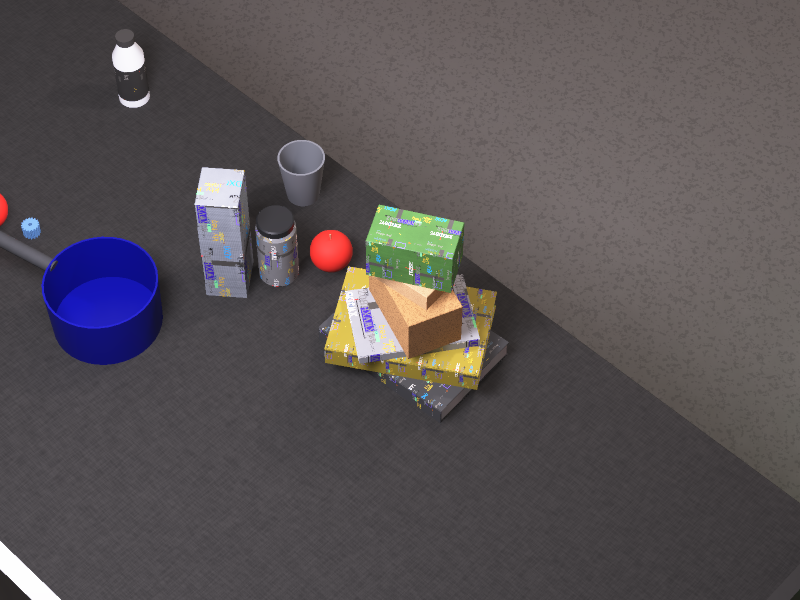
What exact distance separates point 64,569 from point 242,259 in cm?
52.5

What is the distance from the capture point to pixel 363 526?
2489 millimetres

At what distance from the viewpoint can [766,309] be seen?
353.6cm

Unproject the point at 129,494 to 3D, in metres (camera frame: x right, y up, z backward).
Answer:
(-0.380, -0.274, -2.518)

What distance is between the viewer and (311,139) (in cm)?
380.0

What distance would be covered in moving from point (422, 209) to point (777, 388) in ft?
2.649

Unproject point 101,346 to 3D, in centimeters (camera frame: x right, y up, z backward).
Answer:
(-43.5, -6.8, -261.1)

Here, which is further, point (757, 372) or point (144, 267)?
point (757, 372)

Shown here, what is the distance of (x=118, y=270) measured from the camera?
8.961 ft

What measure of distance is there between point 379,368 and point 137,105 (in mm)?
686

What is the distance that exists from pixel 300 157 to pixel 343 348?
0.386m

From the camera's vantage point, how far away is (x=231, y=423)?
259.0 centimetres

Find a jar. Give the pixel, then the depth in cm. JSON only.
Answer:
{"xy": [277, 245], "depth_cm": 265.3}

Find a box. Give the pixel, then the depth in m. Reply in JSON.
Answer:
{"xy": [224, 232], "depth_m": 2.602}

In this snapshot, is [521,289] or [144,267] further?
[521,289]

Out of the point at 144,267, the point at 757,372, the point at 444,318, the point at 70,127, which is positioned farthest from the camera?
the point at 757,372

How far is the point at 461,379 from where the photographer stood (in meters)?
2.578

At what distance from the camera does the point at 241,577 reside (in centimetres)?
244.0

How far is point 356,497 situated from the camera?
2.517 metres
